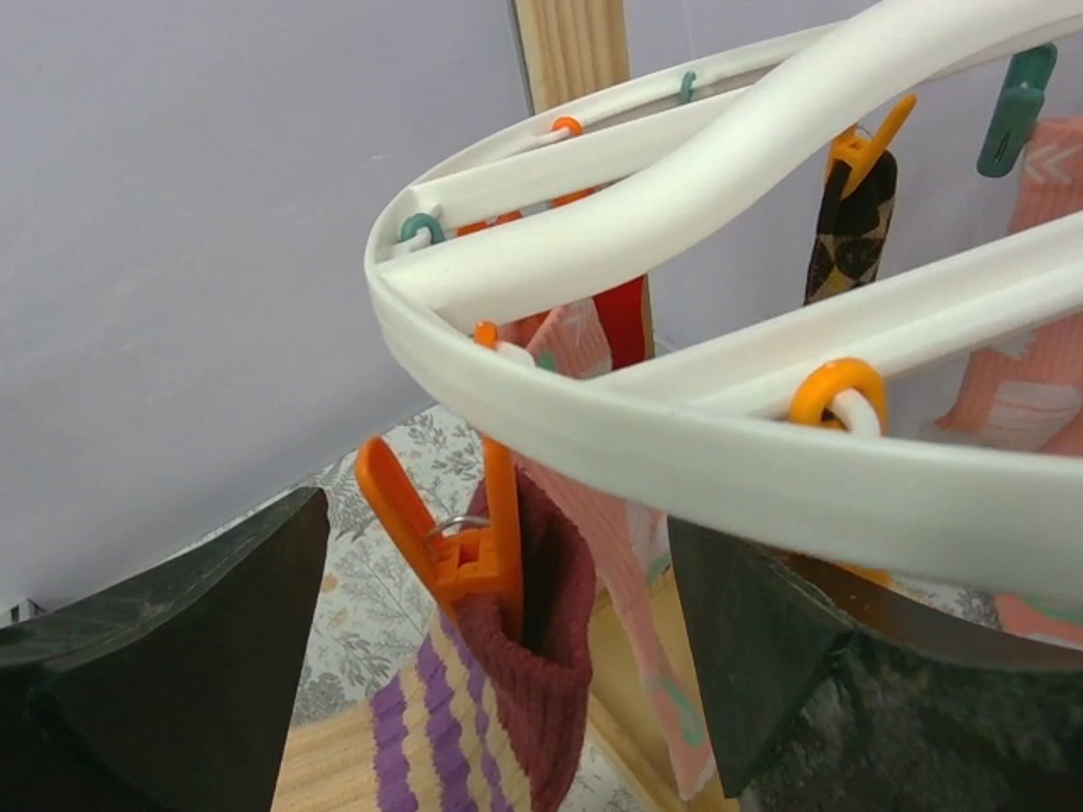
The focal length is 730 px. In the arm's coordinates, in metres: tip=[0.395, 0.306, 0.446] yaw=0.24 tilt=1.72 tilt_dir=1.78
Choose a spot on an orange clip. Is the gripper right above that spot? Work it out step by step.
Orange clip: at (466, 562)
Spot straight below the gripper: (497, 504)
Gap right in the picture ≈ -0.012 m
Gap up in the picture ≈ 0.004 m
Picture right, in the arm's axes = (cos(yaw), sin(yaw)) = (cos(0.24), sin(0.24)) = (0.971, 0.238)
Picture up, in the arm's axes = (-sin(yaw), cos(yaw)) = (-0.238, 0.971)
Move = gap right × picture right + gap up × picture up = -0.012 × (0.971, 0.238) + 0.004 × (-0.238, 0.971) = (-0.013, 0.001) m
New position = tip + move = (0.395, 0.306) + (-0.013, 0.001) = (0.382, 0.307) m
Distance to move = √((-0.013)² + 0.001²) = 0.013 m
Lined up (within 0.02 m)? 0.013 < 0.02, so yes
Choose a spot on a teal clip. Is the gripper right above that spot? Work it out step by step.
Teal clip: at (417, 220)
Spot straight below the gripper: (497, 504)
Gap right in the picture ≈ -0.020 m
Gap up in the picture ≈ 0.095 m
Picture right, in the arm's axes = (cos(yaw), sin(yaw)) = (cos(0.24), sin(0.24)) = (0.971, 0.238)
Picture up, in the arm's axes = (-sin(yaw), cos(yaw)) = (-0.238, 0.971)
Move = gap right × picture right + gap up × picture up = -0.020 × (0.971, 0.238) + 0.095 × (-0.238, 0.971) = (-0.042, 0.087) m
New position = tip + move = (0.395, 0.306) + (-0.042, 0.087) = (0.353, 0.393) m
Distance to move = √((-0.042)² + 0.087²) = 0.097 m
Lined up (within 0.02 m)? 0.097 ≥ 0.02, so no
